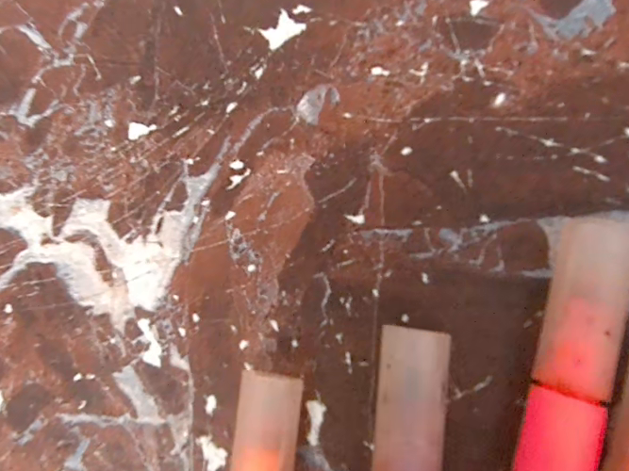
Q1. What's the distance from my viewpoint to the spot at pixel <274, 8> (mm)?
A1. 182 mm

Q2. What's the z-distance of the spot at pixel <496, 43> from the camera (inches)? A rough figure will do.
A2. 7 in

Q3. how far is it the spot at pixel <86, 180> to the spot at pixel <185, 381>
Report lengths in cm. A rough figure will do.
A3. 6 cm

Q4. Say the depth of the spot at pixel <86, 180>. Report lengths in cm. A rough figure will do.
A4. 18 cm

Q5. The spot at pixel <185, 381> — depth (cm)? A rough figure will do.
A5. 17 cm

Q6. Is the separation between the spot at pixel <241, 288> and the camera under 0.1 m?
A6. no

